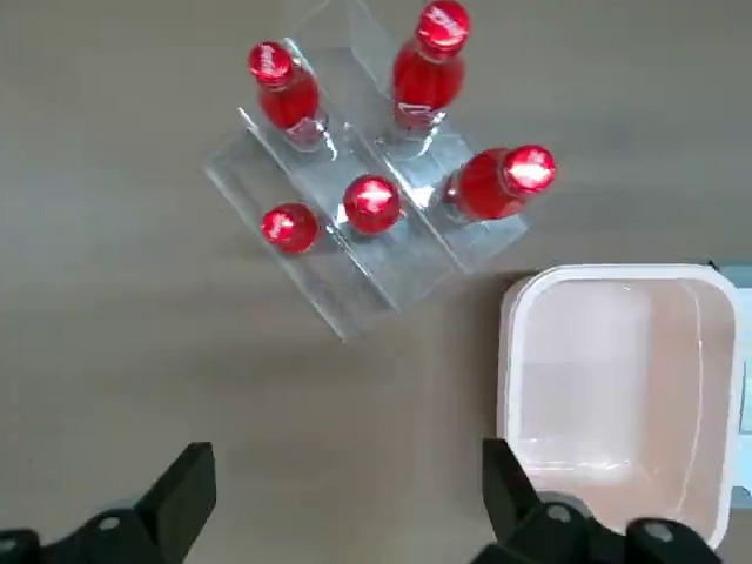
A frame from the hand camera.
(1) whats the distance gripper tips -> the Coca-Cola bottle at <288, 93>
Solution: Straight-line range from the fingertips to the Coca-Cola bottle at <288, 93>: 10.9in.
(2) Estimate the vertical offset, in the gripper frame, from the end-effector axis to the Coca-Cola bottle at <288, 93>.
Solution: The up/down offset of the Coca-Cola bottle at <288, 93> from the tool axis, in the gripper's frame, is 6.9in up.
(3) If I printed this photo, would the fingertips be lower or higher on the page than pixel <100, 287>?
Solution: The fingertips are lower in the photo.
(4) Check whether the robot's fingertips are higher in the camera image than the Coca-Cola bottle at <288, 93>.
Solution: No.
